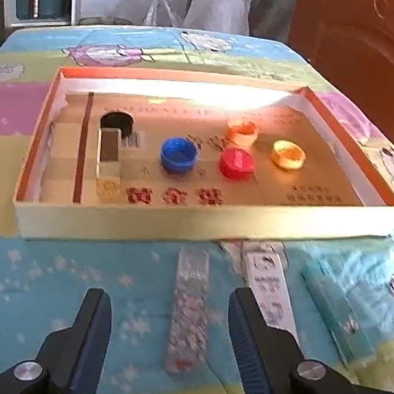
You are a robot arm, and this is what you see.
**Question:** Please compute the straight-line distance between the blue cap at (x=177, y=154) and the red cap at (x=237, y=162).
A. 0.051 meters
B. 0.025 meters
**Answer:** A. 0.051 meters

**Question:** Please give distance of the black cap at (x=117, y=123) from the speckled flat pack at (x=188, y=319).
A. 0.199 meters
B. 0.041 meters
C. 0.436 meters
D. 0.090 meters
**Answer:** A. 0.199 meters

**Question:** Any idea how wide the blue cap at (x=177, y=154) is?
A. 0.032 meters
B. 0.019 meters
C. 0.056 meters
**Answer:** A. 0.032 meters

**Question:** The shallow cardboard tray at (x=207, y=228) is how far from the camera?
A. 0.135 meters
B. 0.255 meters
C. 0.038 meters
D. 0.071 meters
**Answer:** B. 0.255 meters

